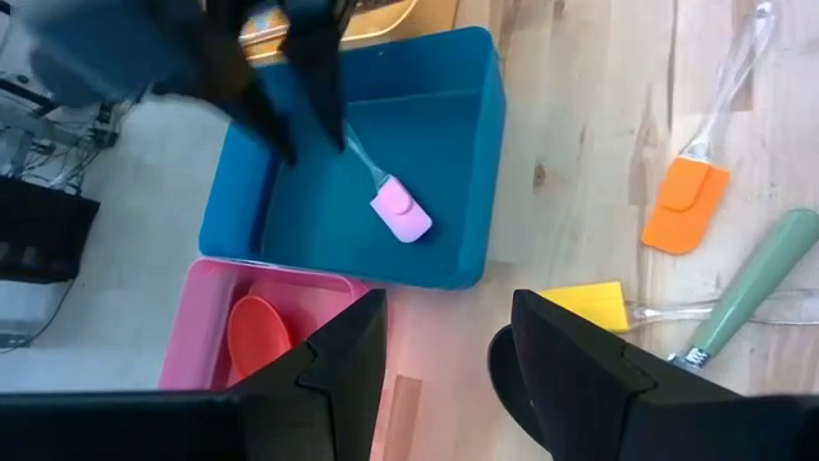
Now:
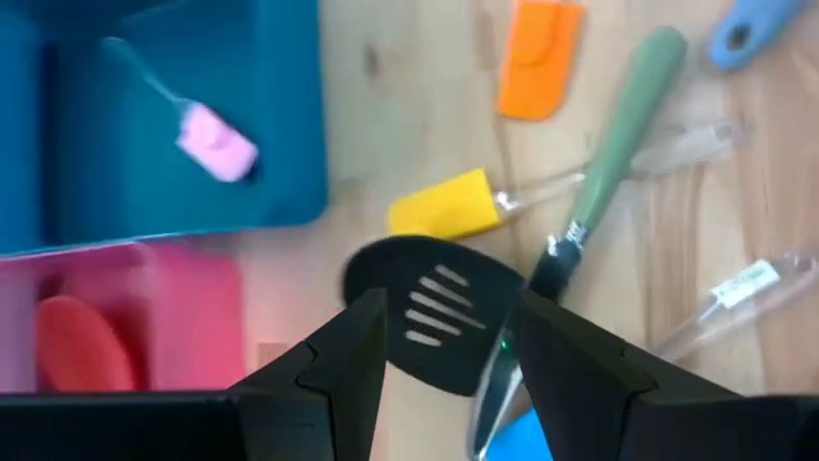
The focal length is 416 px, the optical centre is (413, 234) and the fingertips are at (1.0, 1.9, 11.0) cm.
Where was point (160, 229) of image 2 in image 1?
[340, 266]
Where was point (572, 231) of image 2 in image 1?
[692, 353]
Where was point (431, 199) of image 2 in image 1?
[571, 295]
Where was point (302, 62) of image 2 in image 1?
[490, 171]
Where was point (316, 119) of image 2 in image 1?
[487, 212]
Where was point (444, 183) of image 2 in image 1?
[584, 286]
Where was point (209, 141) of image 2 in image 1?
[395, 207]
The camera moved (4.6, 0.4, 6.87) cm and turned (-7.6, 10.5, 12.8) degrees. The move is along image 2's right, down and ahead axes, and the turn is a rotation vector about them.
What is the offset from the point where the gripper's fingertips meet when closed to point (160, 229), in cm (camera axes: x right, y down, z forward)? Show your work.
Same point in image 1: (340, 266)
Lens distortion: small
Corrected for the turn = (340, 266) rotated by (7.6, -10.5, -12.8) degrees = (262, 236)
Shift in x = 262 - 160 = 102 px
Pixels from centre = 262 - 413 = -151 px
Depth = (focal length × move right - pixels from centre × move ahead) / shift = (416 × 4.6 - (-151) × 6.87) / 102 = (1913.6 - (-1037.37)) / 102 = 2950.97 / 102 = 28.9 cm
Right of the camera = (x - centre x) × depth / focal length = (160 - 413) × 28.9 / 416 = -17.6 cm
Down from the camera = (y - centre y) × depth / focal length = (229 - 234) × 28.9 / 416 = -0.3 cm
Offset = (right, down, depth) - fingertips = (-17.6, -0.3, 28.9) - (1.0, 1.9, 11.0) = (-18.6, -2.2, 17.9) cm
Between the fingers? no
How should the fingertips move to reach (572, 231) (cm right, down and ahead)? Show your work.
Same point in image 1: (692, 353)
Lens distortion: small, but the point shifts too little to triangulate reliably
Depth ≈ 19.8 cm
Right of the camera = (x - centre x) × depth / focal length = (572 - 413) × 19.8 / 416 = 7.6 cm
Down from the camera = (y - centre y) × depth / focal length = (231 - 234) × 19.8 / 416 = -0.1 cm
Offset = (right, down, depth) - fingertips = (7.6, -0.1, 19.8) - (1.0, 1.9, 11.0) = (6.6, -2.0, 8.8) cm
Between the fingers? no
